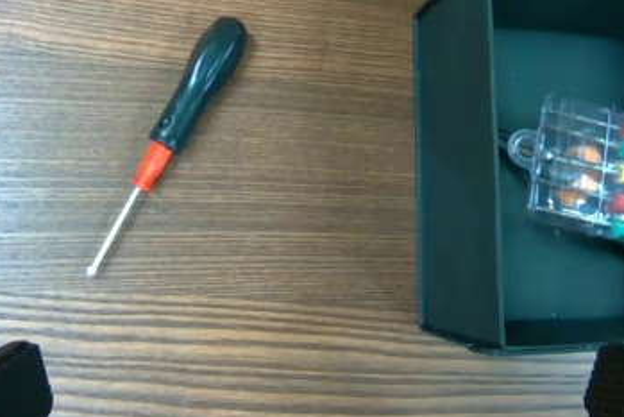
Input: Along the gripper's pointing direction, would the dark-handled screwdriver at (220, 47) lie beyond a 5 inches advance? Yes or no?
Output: yes
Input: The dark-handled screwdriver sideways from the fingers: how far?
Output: left by 2.0 inches
